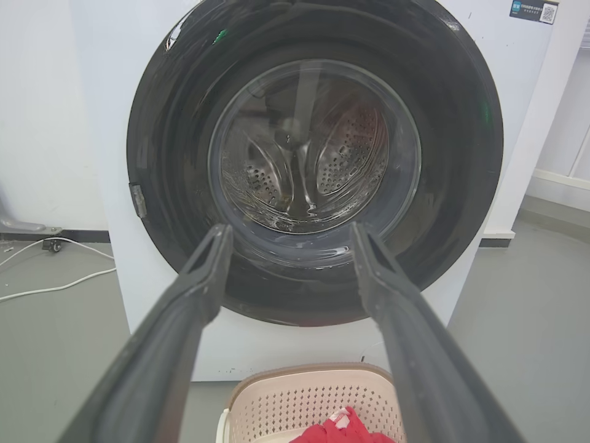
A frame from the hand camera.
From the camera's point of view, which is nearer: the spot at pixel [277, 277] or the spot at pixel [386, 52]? The spot at pixel [386, 52].
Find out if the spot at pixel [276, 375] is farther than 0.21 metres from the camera Yes.
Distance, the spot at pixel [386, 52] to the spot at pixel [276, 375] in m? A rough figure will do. 0.52 metres.
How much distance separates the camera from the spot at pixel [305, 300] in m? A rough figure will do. 0.50 metres.
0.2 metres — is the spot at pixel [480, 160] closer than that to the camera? No.
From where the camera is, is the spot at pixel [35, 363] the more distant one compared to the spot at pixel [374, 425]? Yes.
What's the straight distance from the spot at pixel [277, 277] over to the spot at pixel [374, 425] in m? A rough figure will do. 0.34 metres.
